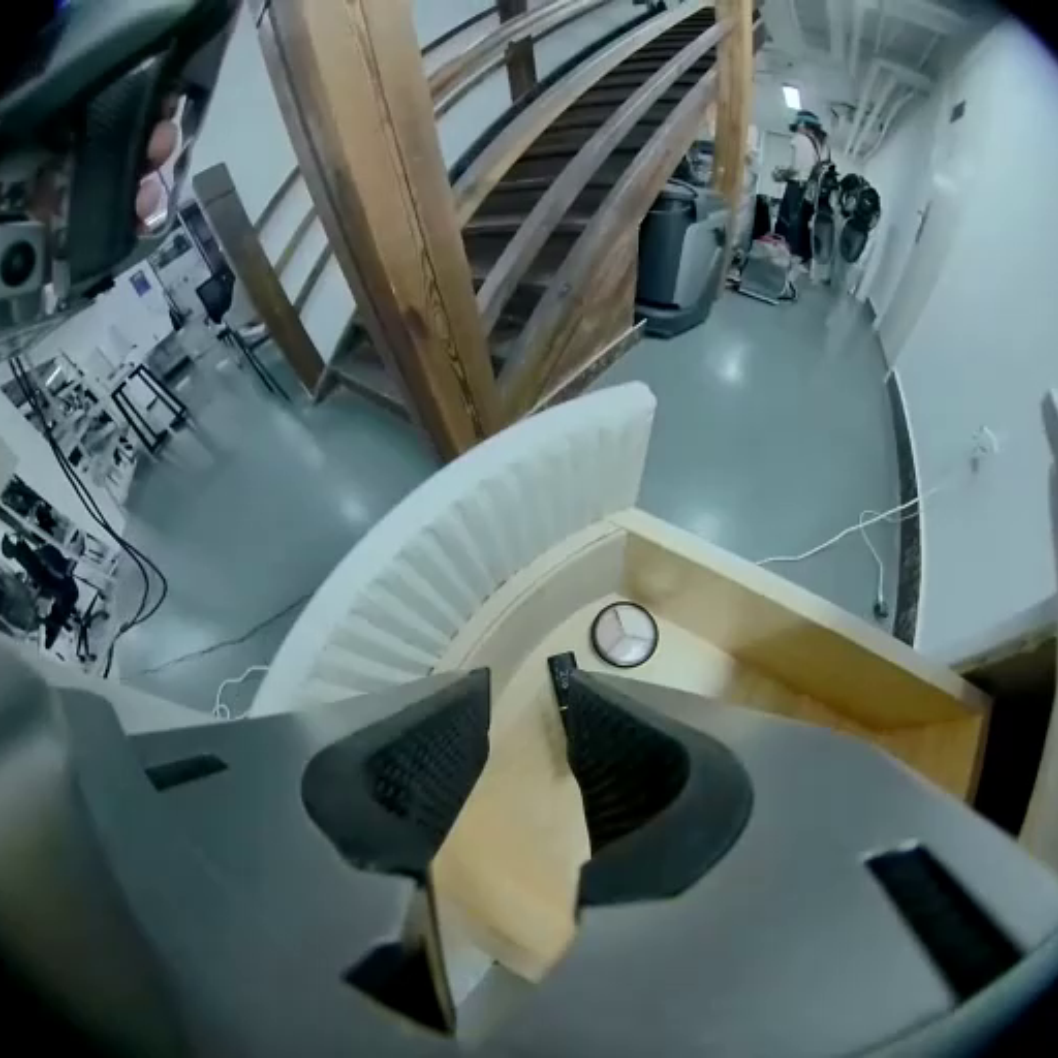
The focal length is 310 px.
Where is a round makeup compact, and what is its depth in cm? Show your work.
Pixel: (620, 635)
Edge pixels: (589, 635), (658, 635)
Apparent span = 658 - 589 = 69 px
Actual span ≈ 5.1 cm
Distance from the camera = focal length · actual span / apparent span = 310 · 5.1 / 69 = 22.9 cm
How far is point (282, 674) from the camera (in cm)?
7.7
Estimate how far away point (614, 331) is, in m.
1.171
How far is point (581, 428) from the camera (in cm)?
11.7
